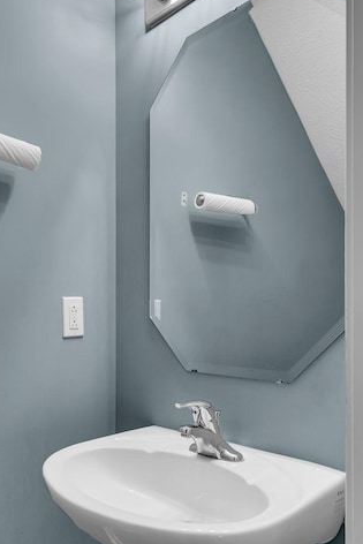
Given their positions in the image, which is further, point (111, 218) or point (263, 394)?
point (111, 218)

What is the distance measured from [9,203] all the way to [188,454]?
78cm

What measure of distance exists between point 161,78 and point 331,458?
1.10 metres

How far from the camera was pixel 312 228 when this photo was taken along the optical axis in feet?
3.84

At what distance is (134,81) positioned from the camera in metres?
1.62

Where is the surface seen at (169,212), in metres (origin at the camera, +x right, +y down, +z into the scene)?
(-0.04, -0.16, 1.48)

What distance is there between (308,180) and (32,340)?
81cm

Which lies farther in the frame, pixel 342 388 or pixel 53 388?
pixel 53 388

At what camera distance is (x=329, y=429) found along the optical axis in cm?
110

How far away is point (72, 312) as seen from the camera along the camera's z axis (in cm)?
149

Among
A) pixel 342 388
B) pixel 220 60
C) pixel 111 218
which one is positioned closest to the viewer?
pixel 342 388

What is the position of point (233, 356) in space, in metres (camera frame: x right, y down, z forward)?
(0.13, 0.21, 1.30)

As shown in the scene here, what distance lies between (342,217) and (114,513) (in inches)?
28.5

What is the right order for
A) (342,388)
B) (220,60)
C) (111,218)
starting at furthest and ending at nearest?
(111,218) → (220,60) → (342,388)

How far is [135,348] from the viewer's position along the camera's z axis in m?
1.56

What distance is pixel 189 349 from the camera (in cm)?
140

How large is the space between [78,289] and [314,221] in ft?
2.30

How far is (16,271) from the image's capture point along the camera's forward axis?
53.7 inches

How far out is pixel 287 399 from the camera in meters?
1.18

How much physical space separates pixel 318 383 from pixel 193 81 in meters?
0.84

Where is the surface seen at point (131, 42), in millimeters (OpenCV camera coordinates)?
(-156, -687, 1634)

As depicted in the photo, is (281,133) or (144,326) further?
(144,326)

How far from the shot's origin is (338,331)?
1088mm
